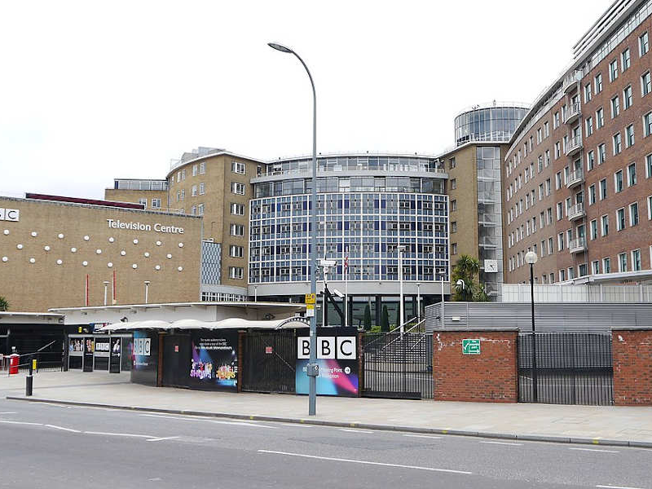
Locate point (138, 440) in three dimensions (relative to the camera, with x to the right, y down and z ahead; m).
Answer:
(-3.68, 3.85, 14.52)

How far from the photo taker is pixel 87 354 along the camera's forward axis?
43.9 metres

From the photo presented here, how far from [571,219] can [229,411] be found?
144 ft

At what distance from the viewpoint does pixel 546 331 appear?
120 ft

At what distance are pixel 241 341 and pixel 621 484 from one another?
63.6 feet

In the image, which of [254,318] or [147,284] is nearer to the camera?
[254,318]

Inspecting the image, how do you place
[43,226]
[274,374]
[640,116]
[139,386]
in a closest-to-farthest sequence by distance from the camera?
[274,374], [139,386], [640,116], [43,226]

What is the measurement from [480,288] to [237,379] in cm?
3757

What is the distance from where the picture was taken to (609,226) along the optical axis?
5178 centimetres

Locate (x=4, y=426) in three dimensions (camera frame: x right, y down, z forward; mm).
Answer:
(-7541, 4284, 17556)

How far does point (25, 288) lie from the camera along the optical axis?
62.6 meters

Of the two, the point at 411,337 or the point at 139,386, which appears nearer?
the point at 411,337

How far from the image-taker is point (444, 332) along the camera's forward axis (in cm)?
2211

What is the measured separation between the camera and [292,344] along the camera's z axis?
2563cm

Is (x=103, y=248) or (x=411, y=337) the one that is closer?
(x=411, y=337)

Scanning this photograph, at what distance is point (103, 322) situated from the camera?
42806 mm

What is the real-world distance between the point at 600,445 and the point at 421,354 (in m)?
9.87

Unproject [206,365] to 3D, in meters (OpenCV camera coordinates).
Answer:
(-4.64, 4.73, 28.69)

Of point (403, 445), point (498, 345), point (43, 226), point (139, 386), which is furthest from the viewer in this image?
point (43, 226)

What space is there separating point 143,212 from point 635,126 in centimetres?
4398

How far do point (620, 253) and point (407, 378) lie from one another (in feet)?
106

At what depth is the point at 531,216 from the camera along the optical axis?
233ft

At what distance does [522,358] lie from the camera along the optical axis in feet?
76.9
